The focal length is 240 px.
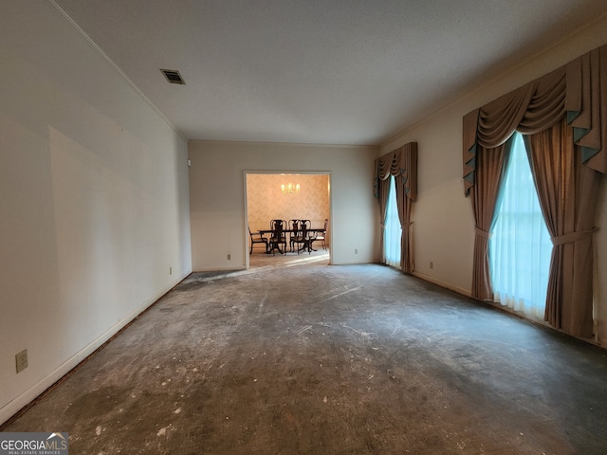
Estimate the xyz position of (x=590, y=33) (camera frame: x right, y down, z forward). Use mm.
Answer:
(2268, -1533, 1882)

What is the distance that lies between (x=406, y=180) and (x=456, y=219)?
1.17m

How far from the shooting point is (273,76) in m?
2.55

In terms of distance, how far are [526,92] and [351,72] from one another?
1667 mm

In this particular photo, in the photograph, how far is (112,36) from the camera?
197 centimetres

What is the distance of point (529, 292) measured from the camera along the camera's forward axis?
2.39 m

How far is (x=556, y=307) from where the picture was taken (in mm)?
2090

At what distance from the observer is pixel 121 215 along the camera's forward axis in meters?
2.41

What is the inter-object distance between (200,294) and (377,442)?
9.45 ft

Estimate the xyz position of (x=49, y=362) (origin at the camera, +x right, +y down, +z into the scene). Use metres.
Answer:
(-1.65, 0.88, 1.55)

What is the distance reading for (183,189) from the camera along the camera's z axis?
437cm

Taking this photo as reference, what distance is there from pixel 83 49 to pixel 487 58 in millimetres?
3607

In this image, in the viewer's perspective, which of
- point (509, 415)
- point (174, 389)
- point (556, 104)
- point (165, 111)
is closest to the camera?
point (509, 415)

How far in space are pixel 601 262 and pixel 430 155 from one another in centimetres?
235

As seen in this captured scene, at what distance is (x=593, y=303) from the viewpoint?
1924mm

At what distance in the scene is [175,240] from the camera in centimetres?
392

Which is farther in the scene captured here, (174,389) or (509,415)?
(174,389)

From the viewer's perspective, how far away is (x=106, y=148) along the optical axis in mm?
2186

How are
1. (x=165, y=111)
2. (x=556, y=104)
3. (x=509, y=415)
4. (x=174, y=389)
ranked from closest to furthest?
(x=509, y=415) < (x=174, y=389) < (x=556, y=104) < (x=165, y=111)

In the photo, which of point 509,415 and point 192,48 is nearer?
point 509,415

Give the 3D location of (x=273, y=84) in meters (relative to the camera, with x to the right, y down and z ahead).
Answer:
(-0.34, -1.63, 2.72)

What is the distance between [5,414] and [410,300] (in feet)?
11.3
